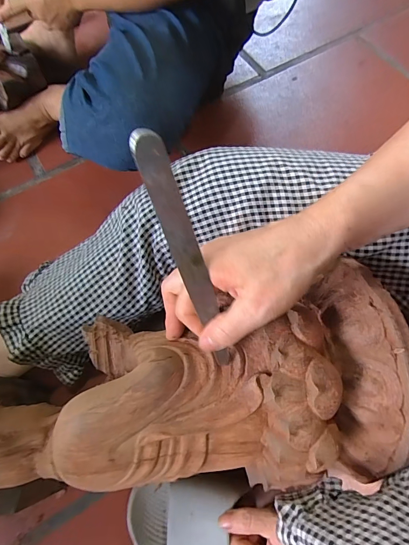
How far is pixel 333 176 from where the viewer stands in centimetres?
33.5

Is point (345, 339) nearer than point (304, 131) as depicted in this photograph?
Yes

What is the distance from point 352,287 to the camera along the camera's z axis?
29.3cm

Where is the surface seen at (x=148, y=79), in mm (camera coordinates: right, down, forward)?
(-58, -200, 331)

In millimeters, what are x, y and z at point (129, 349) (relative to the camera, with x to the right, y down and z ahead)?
(-67, 69, 289)

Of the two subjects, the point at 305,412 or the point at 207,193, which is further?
the point at 207,193

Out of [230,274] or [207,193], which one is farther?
[207,193]

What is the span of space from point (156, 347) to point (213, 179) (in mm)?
184

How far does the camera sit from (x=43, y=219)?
1.857 feet

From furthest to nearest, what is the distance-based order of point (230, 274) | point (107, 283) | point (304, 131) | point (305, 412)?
point (304, 131), point (107, 283), point (305, 412), point (230, 274)

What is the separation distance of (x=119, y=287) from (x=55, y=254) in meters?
0.23

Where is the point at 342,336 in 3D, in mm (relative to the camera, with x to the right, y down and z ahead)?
(118, 55, 277)

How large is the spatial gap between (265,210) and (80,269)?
235 mm

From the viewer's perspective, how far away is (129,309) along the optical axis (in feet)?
1.28

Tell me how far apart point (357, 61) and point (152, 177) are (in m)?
0.80

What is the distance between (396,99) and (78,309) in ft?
2.51

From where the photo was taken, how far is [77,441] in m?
0.24

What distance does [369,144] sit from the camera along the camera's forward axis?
0.68 m

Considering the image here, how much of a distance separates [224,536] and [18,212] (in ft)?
1.86

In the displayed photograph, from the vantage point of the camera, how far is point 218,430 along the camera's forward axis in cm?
25.2

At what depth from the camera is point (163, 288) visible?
260 mm

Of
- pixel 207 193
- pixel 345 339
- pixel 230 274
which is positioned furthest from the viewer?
pixel 207 193

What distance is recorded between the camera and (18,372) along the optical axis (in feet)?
1.41
